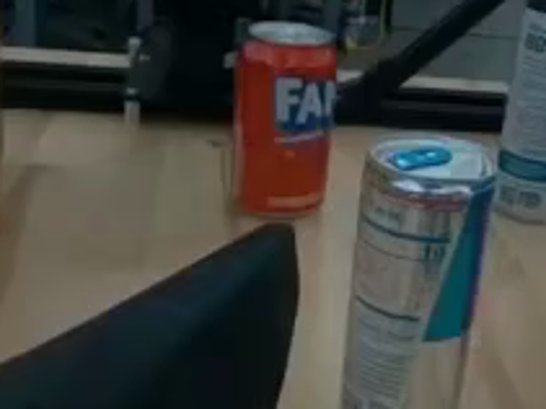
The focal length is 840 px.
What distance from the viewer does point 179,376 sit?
0.078 metres

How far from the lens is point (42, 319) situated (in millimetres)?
466

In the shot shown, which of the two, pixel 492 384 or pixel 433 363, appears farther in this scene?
pixel 492 384

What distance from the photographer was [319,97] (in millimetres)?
550

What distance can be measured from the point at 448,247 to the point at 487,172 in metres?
0.034

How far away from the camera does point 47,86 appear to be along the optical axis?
75.7cm

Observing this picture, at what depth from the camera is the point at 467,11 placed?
0.733 m

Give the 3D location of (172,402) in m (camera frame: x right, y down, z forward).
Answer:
(-0.008, 0.017, 0.077)

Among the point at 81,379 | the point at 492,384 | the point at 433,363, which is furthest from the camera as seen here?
the point at 492,384

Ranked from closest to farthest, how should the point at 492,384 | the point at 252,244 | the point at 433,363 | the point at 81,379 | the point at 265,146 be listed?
1. the point at 81,379
2. the point at 252,244
3. the point at 433,363
4. the point at 492,384
5. the point at 265,146

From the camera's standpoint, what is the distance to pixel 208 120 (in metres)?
0.756

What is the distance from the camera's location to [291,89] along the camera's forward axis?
541mm

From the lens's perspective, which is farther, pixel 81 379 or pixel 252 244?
pixel 252 244

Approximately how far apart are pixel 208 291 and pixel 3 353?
375 millimetres

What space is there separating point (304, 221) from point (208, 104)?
207 mm

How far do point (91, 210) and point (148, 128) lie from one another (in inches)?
6.21

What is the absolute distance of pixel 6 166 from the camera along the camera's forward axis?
0.638m

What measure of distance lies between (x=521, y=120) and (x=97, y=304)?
0.986 feet

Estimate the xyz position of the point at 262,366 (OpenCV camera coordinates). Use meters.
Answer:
(-0.001, 0.018, 0.098)

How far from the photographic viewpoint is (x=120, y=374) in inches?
2.81

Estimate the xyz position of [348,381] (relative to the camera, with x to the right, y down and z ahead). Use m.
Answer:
(0.033, 0.075, 0.368)

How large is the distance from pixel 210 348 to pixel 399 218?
24.2 centimetres
